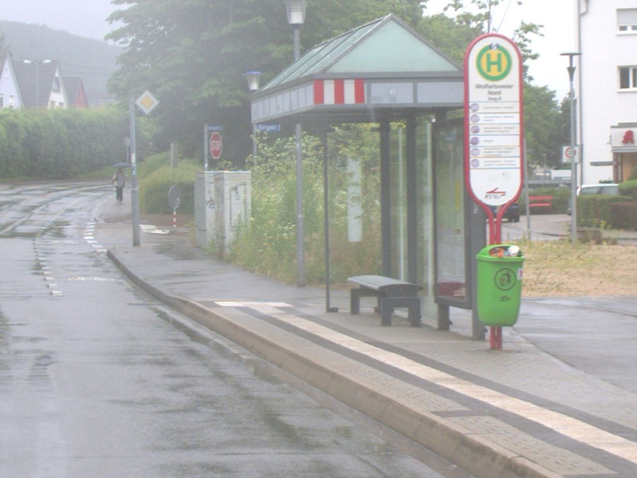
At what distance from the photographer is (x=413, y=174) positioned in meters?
23.2

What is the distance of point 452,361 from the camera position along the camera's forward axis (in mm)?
16766

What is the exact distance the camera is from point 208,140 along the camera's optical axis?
69152 millimetres

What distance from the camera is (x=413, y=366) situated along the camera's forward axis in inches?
633

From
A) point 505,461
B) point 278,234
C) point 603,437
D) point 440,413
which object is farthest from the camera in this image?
point 278,234

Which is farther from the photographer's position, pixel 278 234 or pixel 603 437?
pixel 278 234

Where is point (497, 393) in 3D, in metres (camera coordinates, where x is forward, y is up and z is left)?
(13.92, -1.08, -1.26)

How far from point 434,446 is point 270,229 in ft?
75.1

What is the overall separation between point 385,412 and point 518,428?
191 centimetres

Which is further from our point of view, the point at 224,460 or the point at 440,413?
the point at 440,413

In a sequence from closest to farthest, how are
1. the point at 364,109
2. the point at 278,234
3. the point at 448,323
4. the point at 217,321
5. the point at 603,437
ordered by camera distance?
1. the point at 603,437
2. the point at 364,109
3. the point at 448,323
4. the point at 217,321
5. the point at 278,234

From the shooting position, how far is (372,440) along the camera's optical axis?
12.5 metres

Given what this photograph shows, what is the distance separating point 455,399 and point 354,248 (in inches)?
612

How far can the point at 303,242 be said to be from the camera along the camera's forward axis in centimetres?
3044

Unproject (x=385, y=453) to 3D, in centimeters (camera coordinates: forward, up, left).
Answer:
(1217, -132, -41)

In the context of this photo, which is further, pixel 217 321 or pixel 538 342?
pixel 217 321

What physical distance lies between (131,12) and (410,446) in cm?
5647

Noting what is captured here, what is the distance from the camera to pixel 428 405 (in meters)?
13.1

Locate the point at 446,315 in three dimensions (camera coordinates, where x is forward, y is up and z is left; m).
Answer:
(21.05, -0.81, -1.36)

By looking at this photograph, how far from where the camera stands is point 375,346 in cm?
1835

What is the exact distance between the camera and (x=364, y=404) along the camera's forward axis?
14.4 metres

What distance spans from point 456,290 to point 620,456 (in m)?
10.00

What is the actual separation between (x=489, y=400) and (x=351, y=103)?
5982 mm
